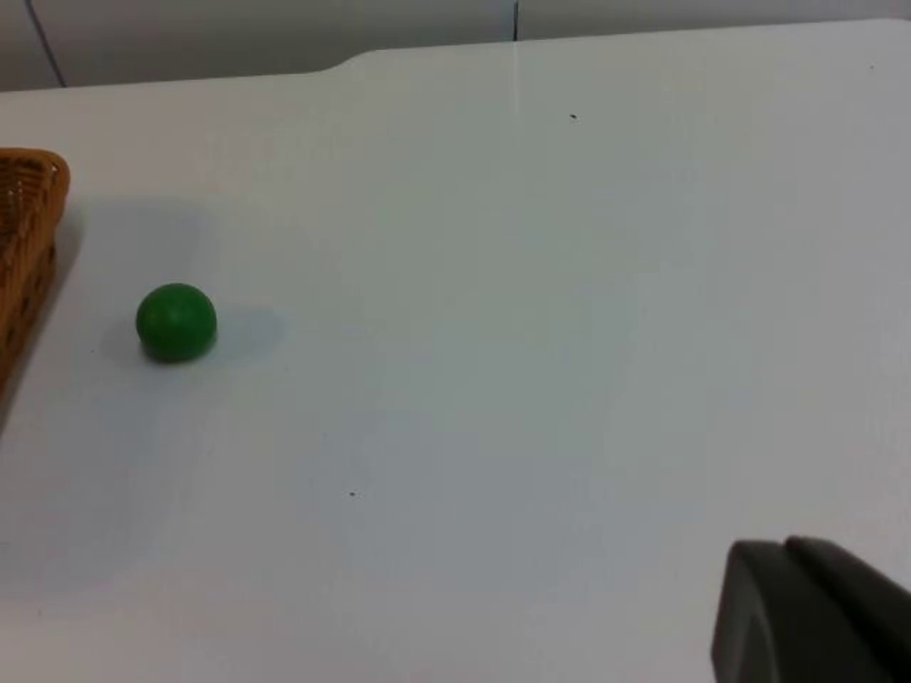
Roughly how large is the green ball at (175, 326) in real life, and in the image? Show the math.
Physical span ~ 4.5 cm
Opposite edges: (175, 283), (175, 360)
Apparent span = 360 - 283 = 77 px
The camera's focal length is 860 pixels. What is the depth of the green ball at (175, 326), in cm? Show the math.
Depth = focal length * physical span / apparent span = 860 * 4.5 / 77 = 50.3 cm
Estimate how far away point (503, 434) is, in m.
0.476
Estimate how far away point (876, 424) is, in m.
0.476
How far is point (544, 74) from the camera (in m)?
0.715
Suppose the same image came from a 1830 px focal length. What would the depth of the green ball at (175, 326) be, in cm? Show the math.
Depth = focal length * physical span / apparent span = 1830 * 4.5 / 77 = 106.9 cm
